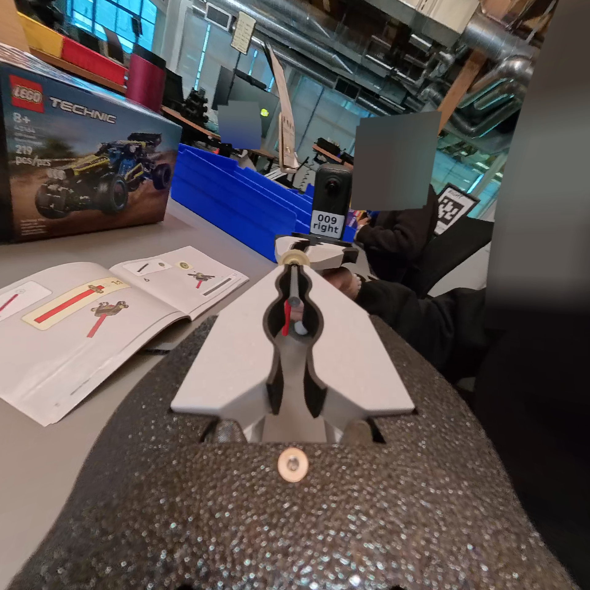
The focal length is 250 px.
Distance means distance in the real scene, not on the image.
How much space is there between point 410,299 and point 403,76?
18.597 ft

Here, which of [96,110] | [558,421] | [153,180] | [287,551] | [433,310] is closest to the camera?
[287,551]

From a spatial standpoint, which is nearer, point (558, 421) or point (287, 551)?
point (287, 551)

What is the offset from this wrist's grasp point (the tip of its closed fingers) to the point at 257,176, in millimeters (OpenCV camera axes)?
(-94, -284, 472)

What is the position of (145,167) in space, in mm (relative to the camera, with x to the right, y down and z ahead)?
(-190, -162, 315)

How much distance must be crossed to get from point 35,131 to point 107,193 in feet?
0.278

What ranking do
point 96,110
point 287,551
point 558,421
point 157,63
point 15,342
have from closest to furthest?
point 287,551, point 15,342, point 558,421, point 96,110, point 157,63

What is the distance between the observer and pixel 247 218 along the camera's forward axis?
455 millimetres

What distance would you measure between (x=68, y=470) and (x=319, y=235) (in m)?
0.291

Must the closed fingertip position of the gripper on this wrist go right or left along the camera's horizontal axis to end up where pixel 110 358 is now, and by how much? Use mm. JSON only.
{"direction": "left", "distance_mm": 128}

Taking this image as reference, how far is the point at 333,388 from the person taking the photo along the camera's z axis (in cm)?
6.9

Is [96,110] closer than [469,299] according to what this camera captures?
Yes

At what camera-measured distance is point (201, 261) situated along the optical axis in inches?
13.94

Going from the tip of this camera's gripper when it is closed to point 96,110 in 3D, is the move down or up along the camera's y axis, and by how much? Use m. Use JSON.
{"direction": "up", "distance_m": 0.161}

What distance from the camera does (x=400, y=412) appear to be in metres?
0.064

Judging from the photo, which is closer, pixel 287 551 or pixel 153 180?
pixel 287 551

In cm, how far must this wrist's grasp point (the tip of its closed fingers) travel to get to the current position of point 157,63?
60.0

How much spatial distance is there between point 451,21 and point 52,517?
4059mm

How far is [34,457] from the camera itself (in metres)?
0.127

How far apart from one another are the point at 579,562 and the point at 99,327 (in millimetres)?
369

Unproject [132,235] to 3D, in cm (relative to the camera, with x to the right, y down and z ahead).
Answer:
(-21.9, -8.1, 33.3)

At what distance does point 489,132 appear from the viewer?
4023 millimetres

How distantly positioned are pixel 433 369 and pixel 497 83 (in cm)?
424.0

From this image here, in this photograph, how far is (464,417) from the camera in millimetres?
62

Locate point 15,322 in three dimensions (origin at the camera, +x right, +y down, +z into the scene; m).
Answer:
(-0.187, 0.018, 0.166)

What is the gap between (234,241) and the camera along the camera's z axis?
0.470m

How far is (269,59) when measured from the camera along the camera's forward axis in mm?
979
